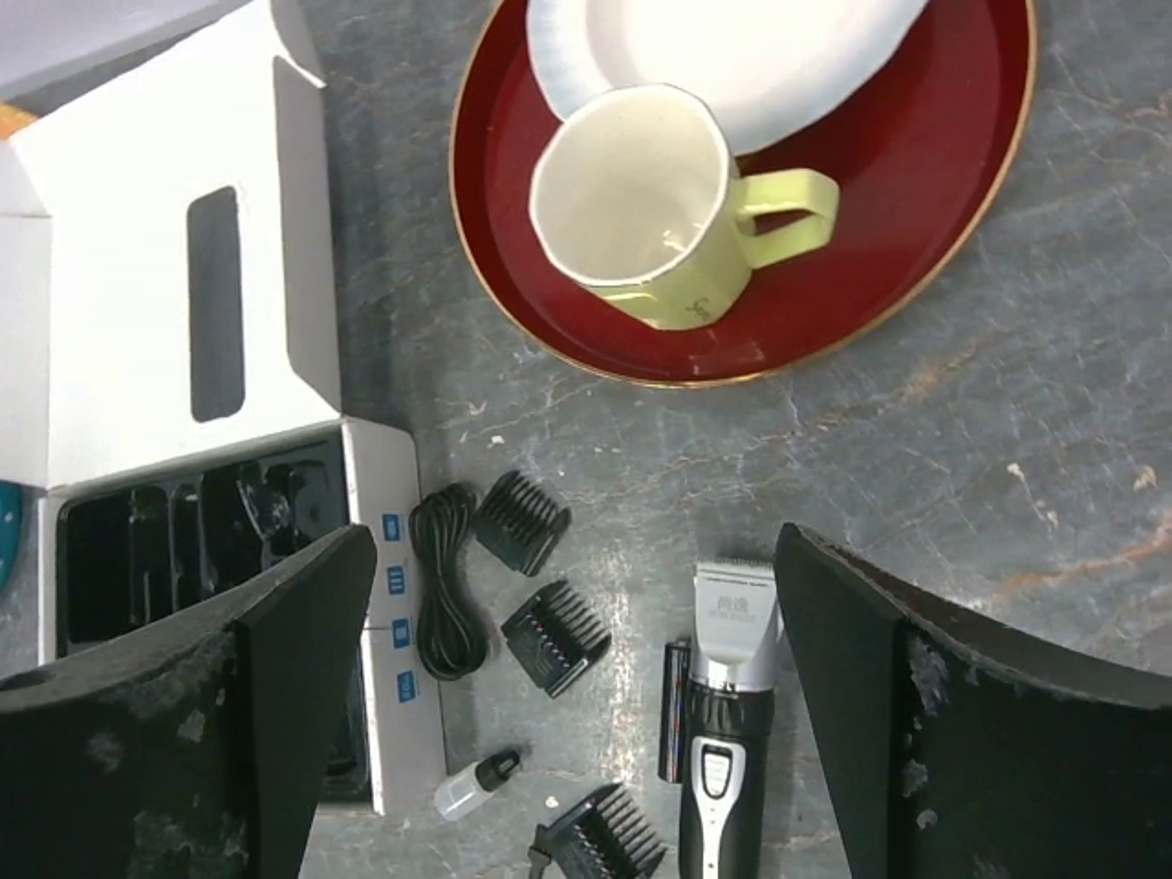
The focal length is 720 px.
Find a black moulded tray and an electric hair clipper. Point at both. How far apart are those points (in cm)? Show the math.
Black moulded tray: at (152, 548), depth ≈ 48.0 cm
Electric hair clipper: at (738, 618), depth ≈ 32.9 cm
Difference in the image plane ≈ 36.2 cm
Depth difference = 48.0 − 32.9 = 15.1 cm
Total distance = √(difference in the image plane² + depth difference²) = √(36.2² + 15.1²) = 39.2 cm
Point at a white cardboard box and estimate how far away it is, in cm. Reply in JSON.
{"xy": [103, 178], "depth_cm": 50.2}
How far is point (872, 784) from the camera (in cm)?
10.1
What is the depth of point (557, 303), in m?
0.41
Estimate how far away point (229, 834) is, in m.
0.09
